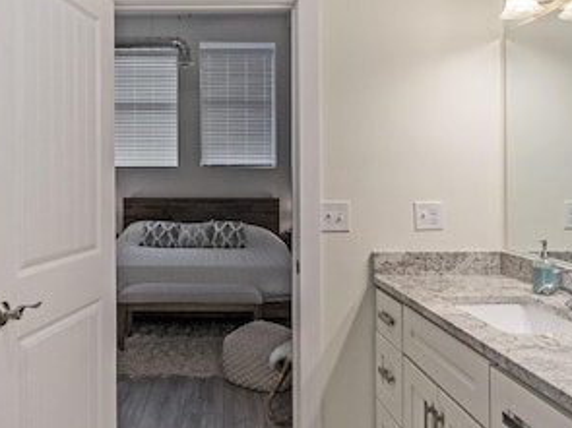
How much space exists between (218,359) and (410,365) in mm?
2142

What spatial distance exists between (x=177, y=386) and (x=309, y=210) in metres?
1.66

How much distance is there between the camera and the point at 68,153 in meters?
1.87

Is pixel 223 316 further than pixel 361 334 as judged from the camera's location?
Yes

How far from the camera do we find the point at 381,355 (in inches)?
91.1

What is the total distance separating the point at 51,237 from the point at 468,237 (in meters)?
1.66

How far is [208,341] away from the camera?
4.26 metres

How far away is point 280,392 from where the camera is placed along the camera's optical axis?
3.30 meters

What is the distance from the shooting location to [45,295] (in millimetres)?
1718

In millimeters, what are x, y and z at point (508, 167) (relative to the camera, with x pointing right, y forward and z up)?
(904, 2428, 200)

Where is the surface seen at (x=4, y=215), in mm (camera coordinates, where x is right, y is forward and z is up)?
(-794, 1510, -5)

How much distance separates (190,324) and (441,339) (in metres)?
3.22

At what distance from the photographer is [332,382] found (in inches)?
94.6

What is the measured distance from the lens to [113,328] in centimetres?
223

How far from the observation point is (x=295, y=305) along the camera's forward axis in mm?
2393

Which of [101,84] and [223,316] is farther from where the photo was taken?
[223,316]

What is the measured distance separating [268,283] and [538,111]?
2.45 m

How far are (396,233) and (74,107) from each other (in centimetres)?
137

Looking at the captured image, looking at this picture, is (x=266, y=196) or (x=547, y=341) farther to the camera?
(x=266, y=196)

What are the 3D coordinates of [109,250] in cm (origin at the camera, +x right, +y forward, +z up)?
(-71, 220, -14)

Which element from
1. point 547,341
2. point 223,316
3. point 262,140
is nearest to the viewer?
point 547,341

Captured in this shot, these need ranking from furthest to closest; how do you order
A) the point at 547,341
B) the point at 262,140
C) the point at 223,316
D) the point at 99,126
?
the point at 262,140 → the point at 223,316 → the point at 99,126 → the point at 547,341

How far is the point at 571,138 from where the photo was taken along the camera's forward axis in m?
2.11
